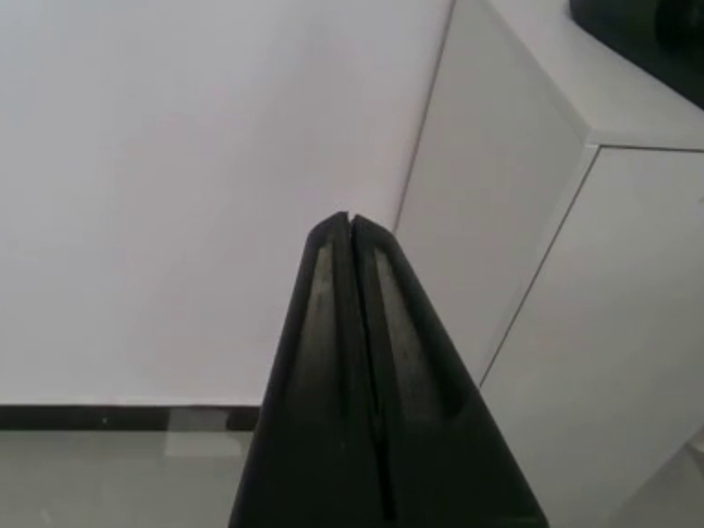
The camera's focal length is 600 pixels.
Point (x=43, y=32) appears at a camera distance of 478 mm.
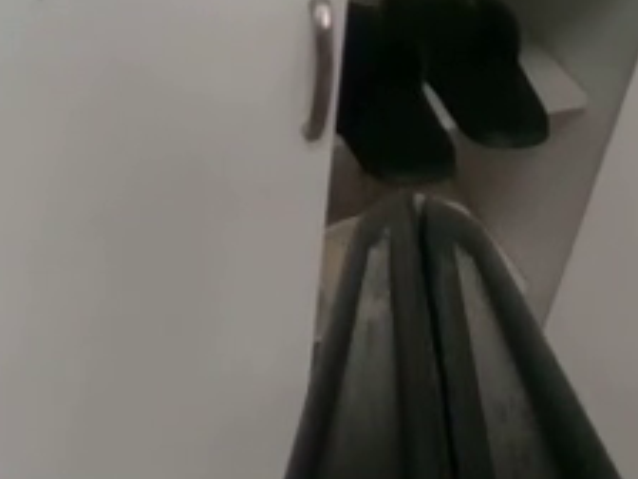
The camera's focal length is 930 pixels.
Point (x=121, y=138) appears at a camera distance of 457 mm.
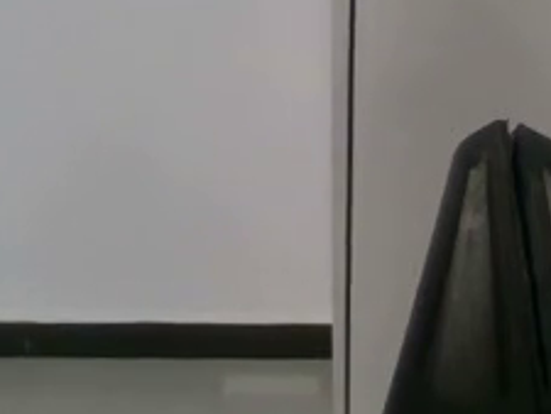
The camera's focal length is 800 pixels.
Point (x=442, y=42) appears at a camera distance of 368 mm.
